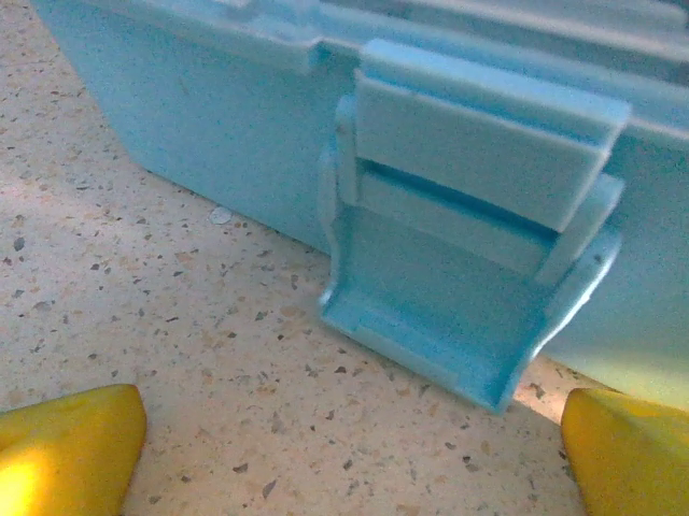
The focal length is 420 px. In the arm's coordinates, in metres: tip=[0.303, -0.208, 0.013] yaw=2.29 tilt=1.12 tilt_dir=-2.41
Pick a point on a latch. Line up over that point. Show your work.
Latch: pixel (469, 198)
Spot straight below the gripper: (350, 416)
Gap right in the picture ≈ 0.019 m
Gap up in the picture ≈ 0.018 m
Picture right, in the arm's axes = (cos(yaw), sin(yaw)) = (cos(2.29), sin(2.29)) = (-0.659, 0.752)
Picture up, in the arm's axes = (-sin(yaw), cos(yaw)) = (-0.752, -0.659)
Move = gap right × picture right + gap up × picture up = 0.019 × (-0.659, 0.752) + 0.018 × (-0.752, -0.659) = (-0.026, 0.002) m
New position = tip + move = (0.303, -0.208) + (-0.026, 0.002) = (0.277, -0.206) m
Distance to move = √((-0.026)² + 0.002²) = 0.026 m
Lined up before the move (within 0.02 m)? 0.026 ≥ 0.02, so no
